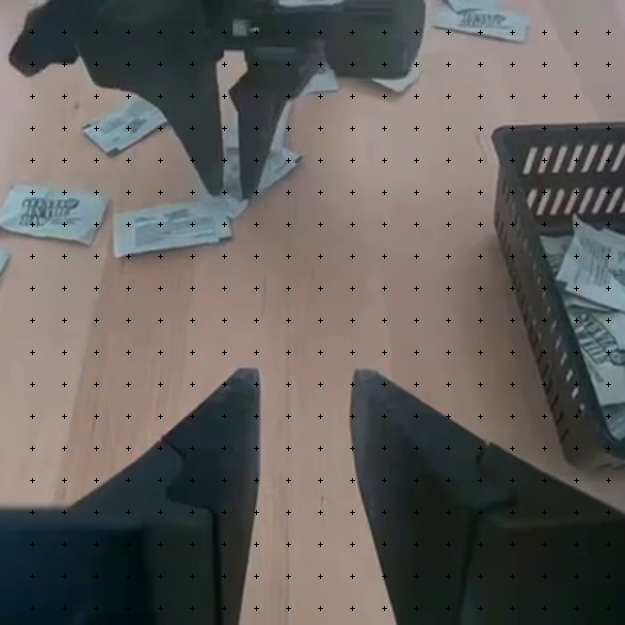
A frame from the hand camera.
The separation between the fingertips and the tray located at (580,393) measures 12.8 cm.
